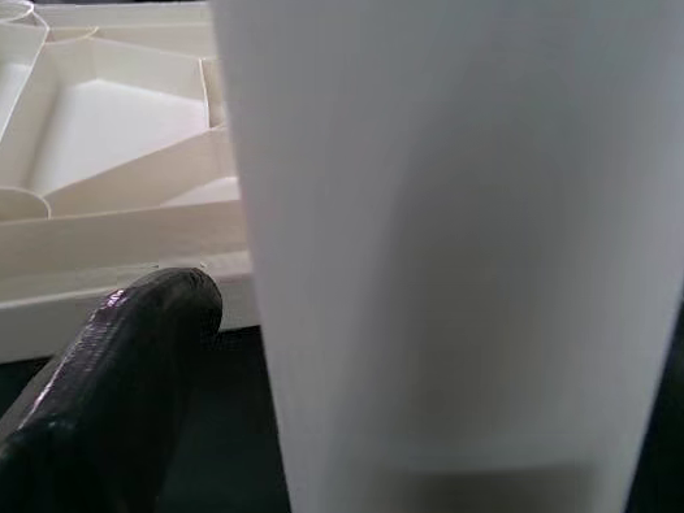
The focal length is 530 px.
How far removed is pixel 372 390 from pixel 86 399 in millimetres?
32

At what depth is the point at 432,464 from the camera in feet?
0.20

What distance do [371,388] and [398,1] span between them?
0.04 metres

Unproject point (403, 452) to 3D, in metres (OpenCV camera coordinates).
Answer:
(0.007, 0.023, 0.061)

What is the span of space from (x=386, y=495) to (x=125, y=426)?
1.27 inches

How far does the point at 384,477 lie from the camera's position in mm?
63

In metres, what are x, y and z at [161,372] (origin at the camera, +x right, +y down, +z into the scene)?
(-0.024, 0.015, 0.069)

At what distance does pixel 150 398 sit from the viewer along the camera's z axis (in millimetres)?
66

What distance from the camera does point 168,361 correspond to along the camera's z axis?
71mm

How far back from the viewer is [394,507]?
0.07 metres

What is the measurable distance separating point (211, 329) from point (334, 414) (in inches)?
1.51

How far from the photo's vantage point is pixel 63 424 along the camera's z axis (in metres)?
0.06

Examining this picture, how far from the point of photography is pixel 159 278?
88 mm

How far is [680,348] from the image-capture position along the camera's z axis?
0.213ft

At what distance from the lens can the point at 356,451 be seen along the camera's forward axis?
63 millimetres

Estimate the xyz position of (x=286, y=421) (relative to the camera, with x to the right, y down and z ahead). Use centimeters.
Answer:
(-0.7, 2.2, 7.1)
